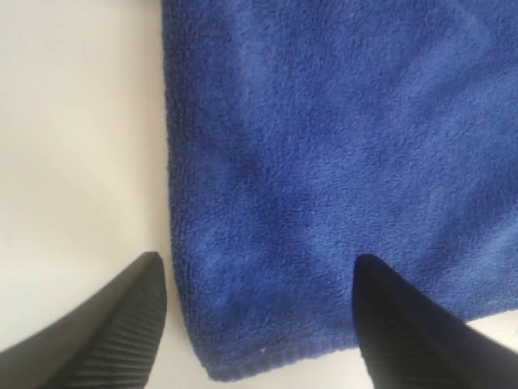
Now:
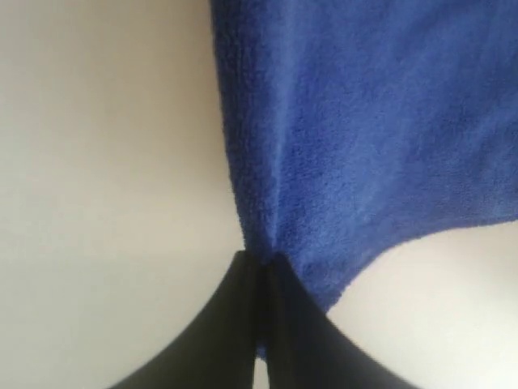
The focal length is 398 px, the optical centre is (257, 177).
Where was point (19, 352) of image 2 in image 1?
out of view
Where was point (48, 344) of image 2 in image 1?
out of view
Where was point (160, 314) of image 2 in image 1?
out of view
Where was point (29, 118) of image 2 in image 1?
out of view
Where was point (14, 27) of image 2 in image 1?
out of view
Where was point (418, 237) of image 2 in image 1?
hidden
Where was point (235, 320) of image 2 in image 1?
on the gripper
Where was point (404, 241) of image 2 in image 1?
hidden
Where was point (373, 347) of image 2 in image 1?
out of view
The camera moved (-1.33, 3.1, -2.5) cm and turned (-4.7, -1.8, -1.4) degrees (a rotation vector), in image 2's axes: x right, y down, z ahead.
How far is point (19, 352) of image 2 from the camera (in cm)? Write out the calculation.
In image 1: out of view, so can't triangulate
Estimated depth ≈ 16.5 cm
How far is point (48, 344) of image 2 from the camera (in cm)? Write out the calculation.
In image 1: out of view, so can't triangulate
Estimated depth ≈ 16.7 cm
